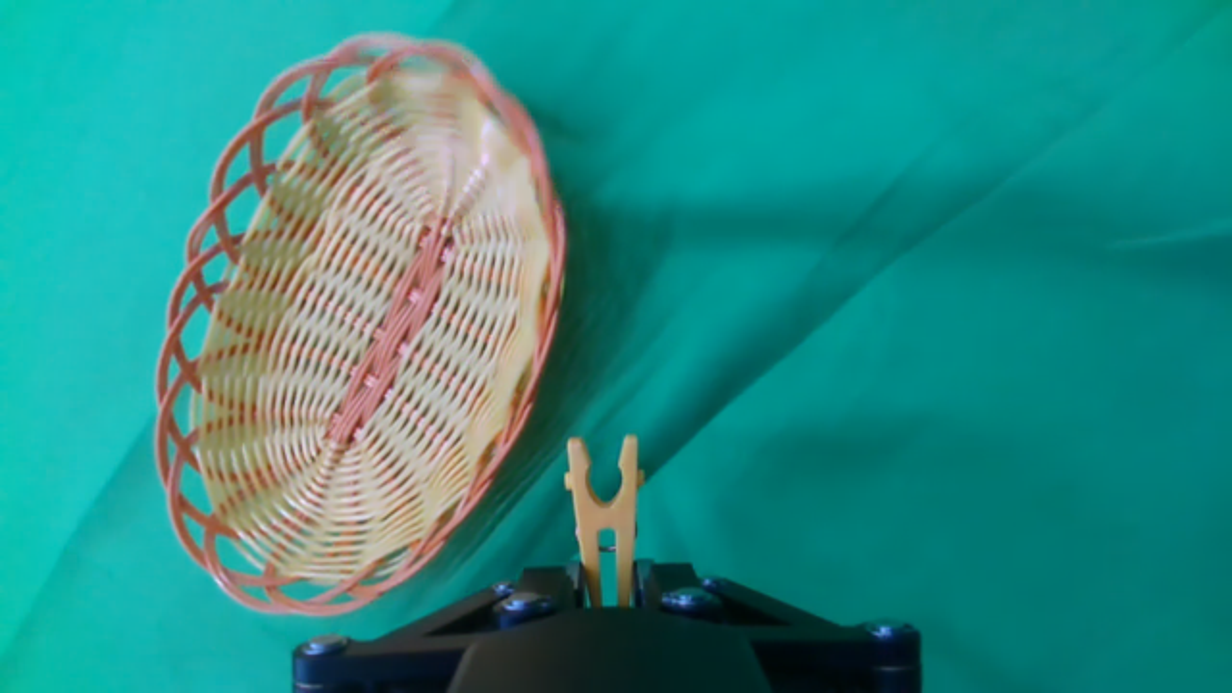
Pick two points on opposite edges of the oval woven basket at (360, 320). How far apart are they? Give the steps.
Physical size ≈ 21.3 cm
Edge pixels: (280, 612), (437, 42)
Size in the image = √((437 − 280)² + (612 − 42)²) = 591 px
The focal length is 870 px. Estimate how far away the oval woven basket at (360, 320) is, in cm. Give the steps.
Depth = focal length × physical size ÷ size in the image = 870 × 21.3 ÷ 591 = 31.4 cm
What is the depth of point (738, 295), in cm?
28.8
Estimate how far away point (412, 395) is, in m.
0.336
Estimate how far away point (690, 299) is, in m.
0.295
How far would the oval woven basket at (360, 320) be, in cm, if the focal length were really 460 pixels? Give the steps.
Depth = focal length × physical size ÷ size in the image = 460 × 21.3 ÷ 591 = 16.6 cm
